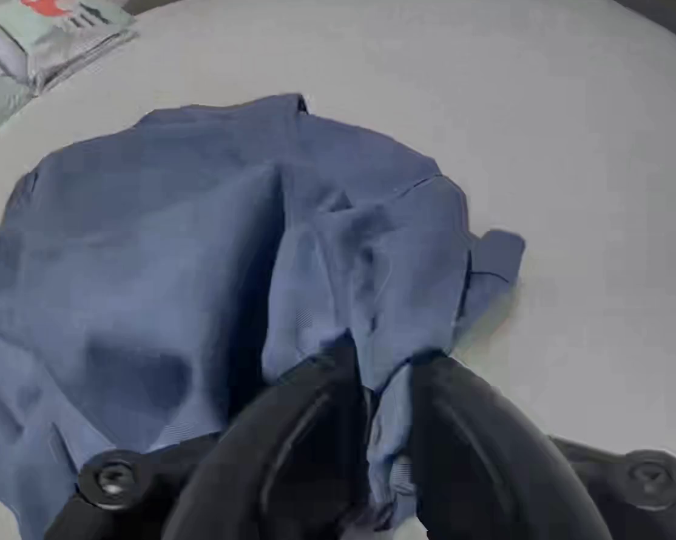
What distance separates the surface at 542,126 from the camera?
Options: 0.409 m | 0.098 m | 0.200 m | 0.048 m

0.200 m

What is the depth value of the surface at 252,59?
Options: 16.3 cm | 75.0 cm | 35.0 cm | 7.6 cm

35.0 cm

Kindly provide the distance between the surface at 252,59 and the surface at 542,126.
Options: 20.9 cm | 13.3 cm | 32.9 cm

32.9 cm

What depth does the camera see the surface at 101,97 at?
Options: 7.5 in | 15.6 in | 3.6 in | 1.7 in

15.6 in

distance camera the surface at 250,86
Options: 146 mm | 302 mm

302 mm

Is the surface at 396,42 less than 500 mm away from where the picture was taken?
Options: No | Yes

Yes

